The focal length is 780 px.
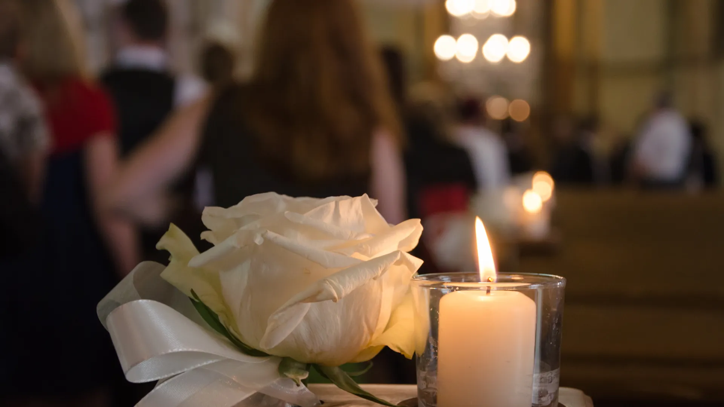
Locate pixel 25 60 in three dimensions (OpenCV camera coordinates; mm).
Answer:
(-907, -386, 2092)

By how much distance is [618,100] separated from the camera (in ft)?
44.8

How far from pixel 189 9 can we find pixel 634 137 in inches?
283

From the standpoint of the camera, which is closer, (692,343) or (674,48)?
(692,343)

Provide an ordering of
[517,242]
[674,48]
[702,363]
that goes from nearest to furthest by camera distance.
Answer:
[702,363] < [517,242] < [674,48]

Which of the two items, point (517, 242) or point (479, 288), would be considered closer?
point (479, 288)

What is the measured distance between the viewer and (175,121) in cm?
160

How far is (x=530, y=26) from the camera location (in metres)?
15.7

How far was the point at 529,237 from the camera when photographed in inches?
114

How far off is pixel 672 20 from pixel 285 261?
14.0m

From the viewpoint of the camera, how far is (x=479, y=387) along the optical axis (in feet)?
1.36

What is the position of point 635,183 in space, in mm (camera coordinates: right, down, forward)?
(3404, -251, 9680)

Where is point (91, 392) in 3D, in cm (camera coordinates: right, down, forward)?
(-74, 52, 213)

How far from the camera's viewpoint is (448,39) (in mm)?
13906

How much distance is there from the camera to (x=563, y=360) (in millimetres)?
2043

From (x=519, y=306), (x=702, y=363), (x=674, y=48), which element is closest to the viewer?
(x=519, y=306)

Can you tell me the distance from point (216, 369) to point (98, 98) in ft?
6.06

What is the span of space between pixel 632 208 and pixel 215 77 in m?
2.63

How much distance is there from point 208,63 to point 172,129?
1.35m

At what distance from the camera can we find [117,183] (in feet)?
5.46

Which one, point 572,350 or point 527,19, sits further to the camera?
point 527,19

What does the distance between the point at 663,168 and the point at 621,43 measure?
5538 millimetres

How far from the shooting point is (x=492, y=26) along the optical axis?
14289 millimetres
